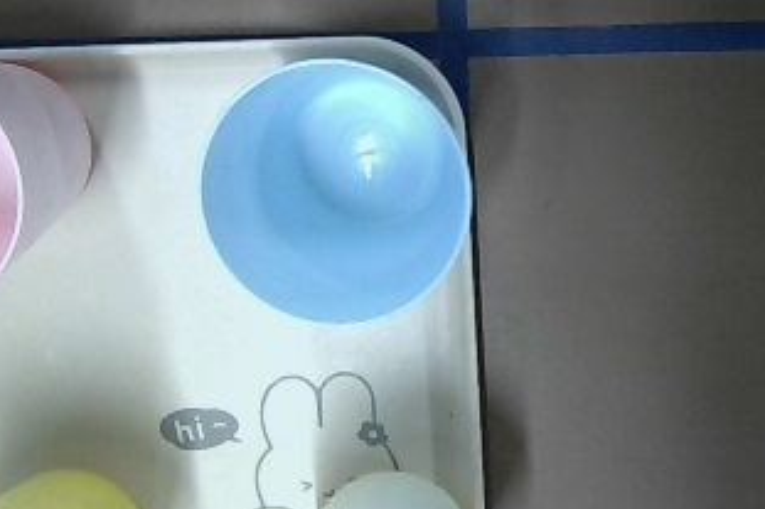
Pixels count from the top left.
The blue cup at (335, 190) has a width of 3.0 in.
